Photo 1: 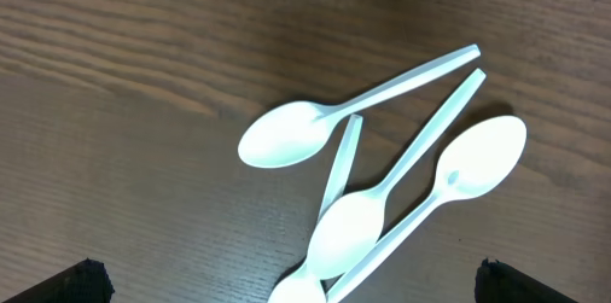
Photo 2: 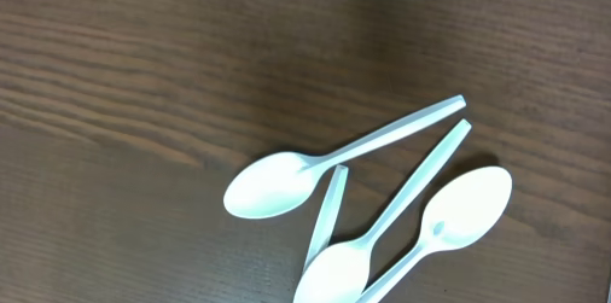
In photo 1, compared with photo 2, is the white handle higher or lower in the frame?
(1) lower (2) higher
2

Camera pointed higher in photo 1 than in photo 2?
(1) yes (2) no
2

